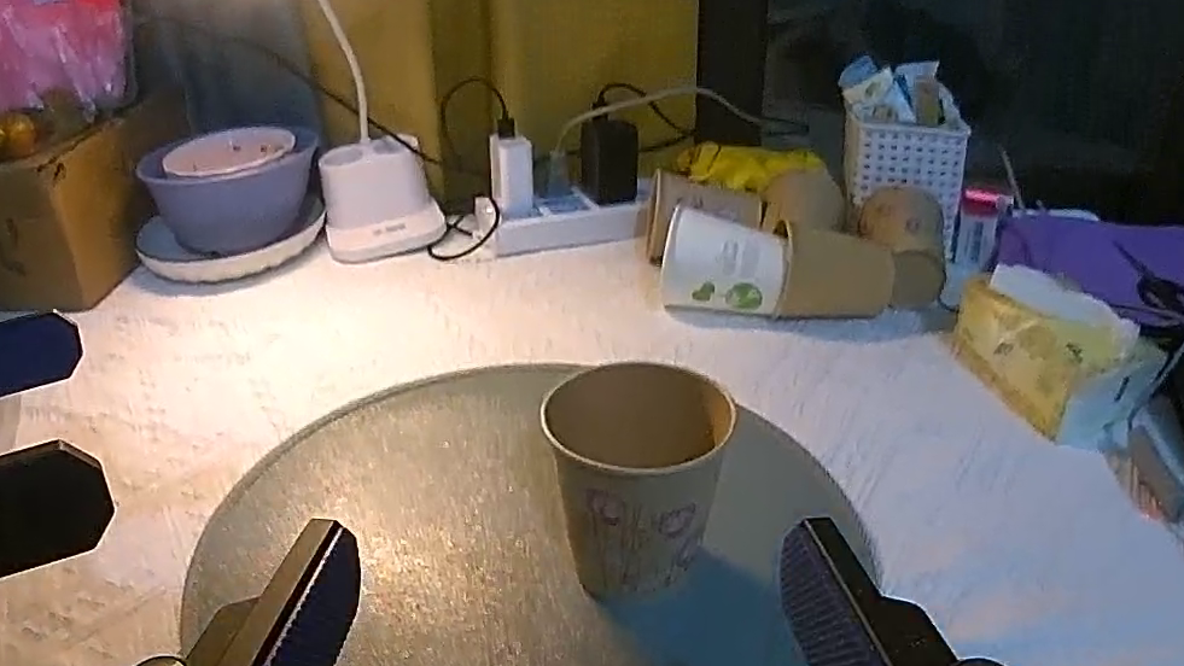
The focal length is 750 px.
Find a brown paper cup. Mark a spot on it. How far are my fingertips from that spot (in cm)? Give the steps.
Where the fingertips would meet: at (578, 535), depth ≈ 12.9 cm
Brown paper cup: at (637, 494), depth ≈ 25.4 cm
Ahead = object depth − fingertip depth = 25.4 − 12.9 = 12.5 cm
Right of the fingertips ≈ 2.2 cm
Down from the fingertips ≈ 2.1 cm
Distance = √(ahead² + right² + down²) = √(12.5² + 2.2² + 2.1²) = 12.9 cm
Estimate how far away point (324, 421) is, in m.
0.412
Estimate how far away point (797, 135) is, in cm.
66.7
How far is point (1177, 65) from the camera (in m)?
0.743
